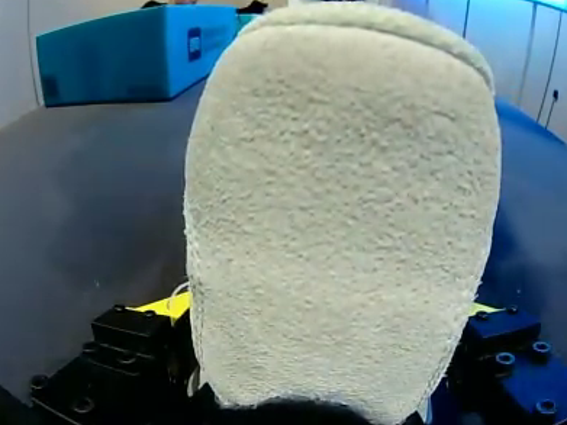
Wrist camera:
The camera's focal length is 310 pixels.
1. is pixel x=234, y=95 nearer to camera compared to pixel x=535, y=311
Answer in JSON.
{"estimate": true}
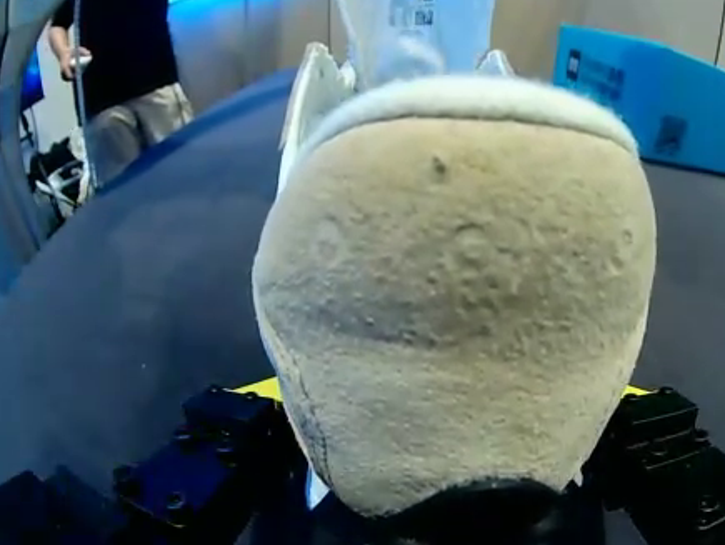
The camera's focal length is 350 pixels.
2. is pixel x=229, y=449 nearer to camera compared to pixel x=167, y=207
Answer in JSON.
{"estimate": true}
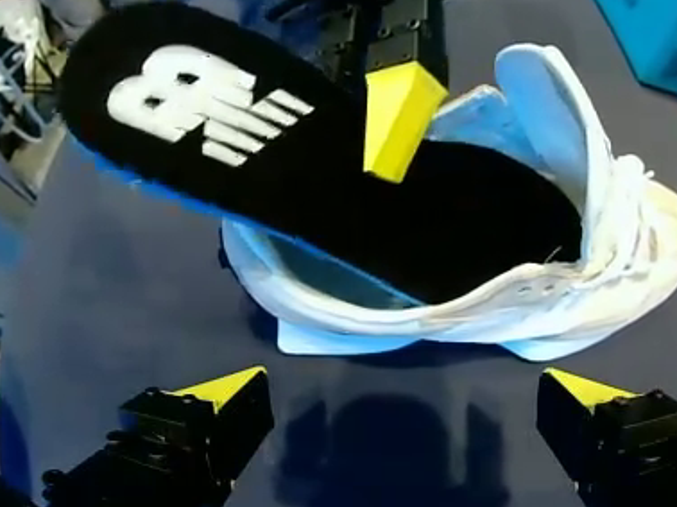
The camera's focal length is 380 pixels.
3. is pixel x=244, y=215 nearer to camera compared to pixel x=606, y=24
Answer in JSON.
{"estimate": true}
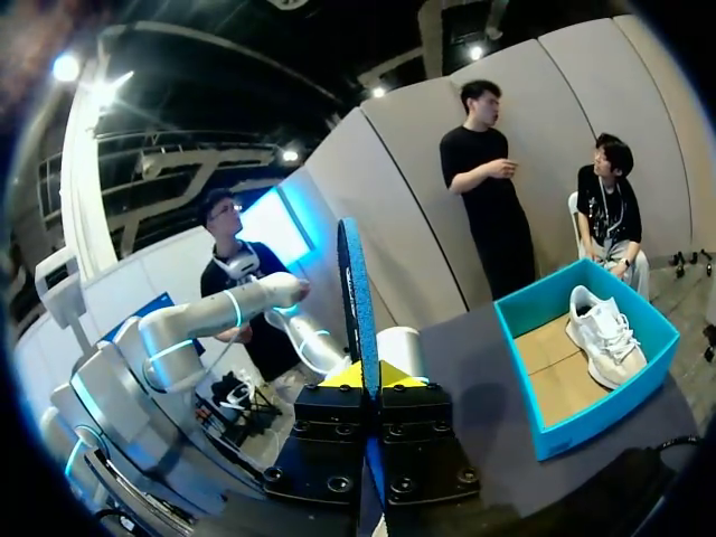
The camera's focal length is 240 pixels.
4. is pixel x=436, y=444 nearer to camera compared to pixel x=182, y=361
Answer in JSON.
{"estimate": true}
